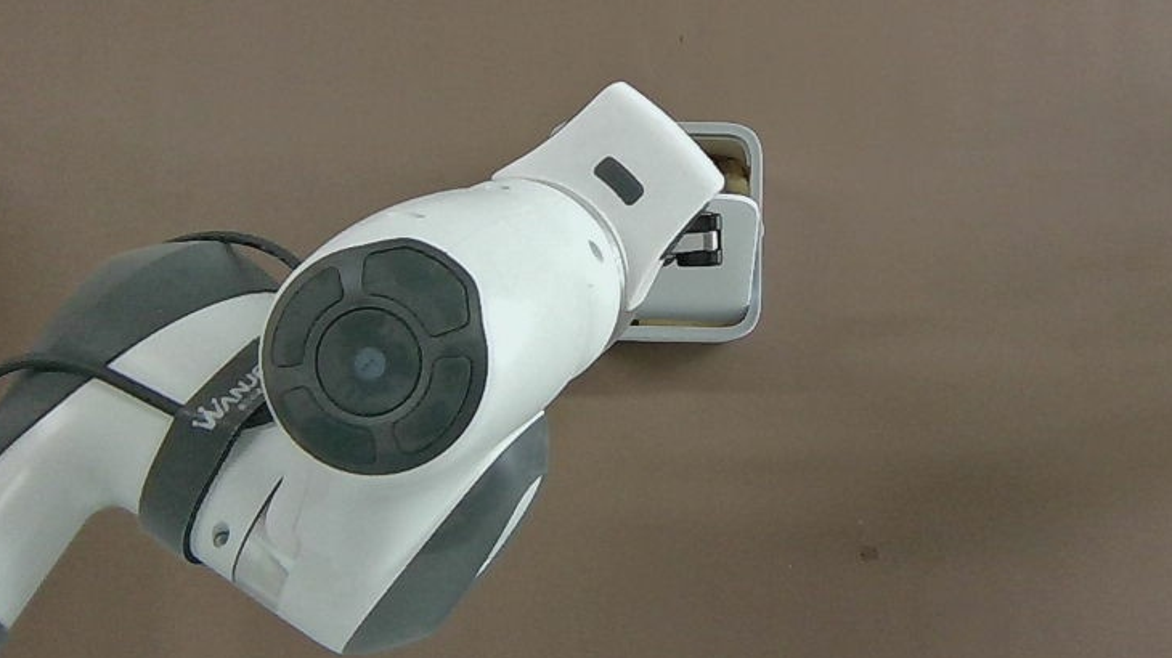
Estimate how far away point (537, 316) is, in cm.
36.1
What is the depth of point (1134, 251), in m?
0.88
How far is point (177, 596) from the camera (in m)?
0.83
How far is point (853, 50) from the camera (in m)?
0.90
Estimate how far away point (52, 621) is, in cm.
82.3
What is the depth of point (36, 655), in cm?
82.2
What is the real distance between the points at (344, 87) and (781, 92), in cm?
35.5
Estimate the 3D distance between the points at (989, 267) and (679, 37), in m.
0.31
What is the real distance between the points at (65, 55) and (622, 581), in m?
0.62
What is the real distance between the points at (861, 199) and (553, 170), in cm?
47.1
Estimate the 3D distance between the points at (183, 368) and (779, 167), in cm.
57.3
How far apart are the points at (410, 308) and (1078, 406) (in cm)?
67.4
